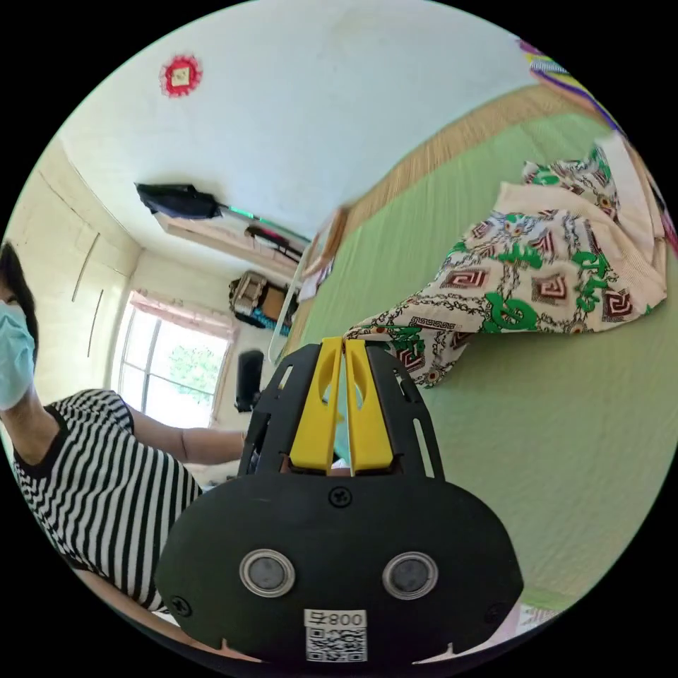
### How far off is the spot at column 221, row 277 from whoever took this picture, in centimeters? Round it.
That's 271cm.

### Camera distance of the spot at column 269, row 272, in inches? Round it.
About 87in from the camera.

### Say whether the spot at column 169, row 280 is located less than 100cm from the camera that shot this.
no

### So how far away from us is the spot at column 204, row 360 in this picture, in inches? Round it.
The camera is 115in from the spot at column 204, row 360.

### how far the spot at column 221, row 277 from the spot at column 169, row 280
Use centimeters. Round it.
It's about 90cm.

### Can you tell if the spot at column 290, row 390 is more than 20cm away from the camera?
no

